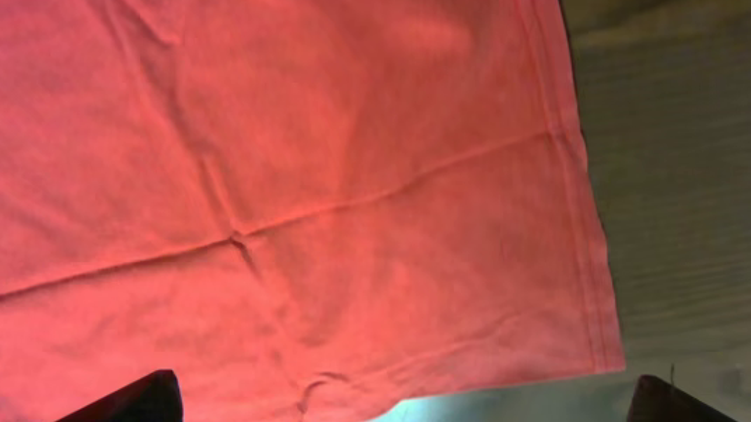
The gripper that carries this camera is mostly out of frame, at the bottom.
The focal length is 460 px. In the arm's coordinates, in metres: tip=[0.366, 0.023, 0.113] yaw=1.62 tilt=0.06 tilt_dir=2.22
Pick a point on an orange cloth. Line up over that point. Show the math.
Orange cloth: at (276, 201)
Spot straight below the gripper: (393, 215)
Gap right in the image: about -0.053 m
Gap up in the image: about 0.008 m
Image right, in the arm's axes = (cos(yaw), sin(yaw)) = (cos(1.62), sin(1.62)) = (-0.049, 0.999)
Image up, in the arm's axes = (-sin(yaw), cos(yaw)) = (-0.999, -0.049)
Move = gap right * image right + gap up * image up = -0.053 * (-0.049, 0.999) + 0.008 * (-0.999, -0.049) = (-0.005, -0.053) m
Target = tip + move = (0.366, 0.023) + (-0.005, -0.053) = (0.361, -0.030) m
Length of the move = sqrt((-0.005)^2 + (-0.053)^2) = 0.053 m
Lined up already (within 0.02 m)? 0.053 >= 0.02, so no
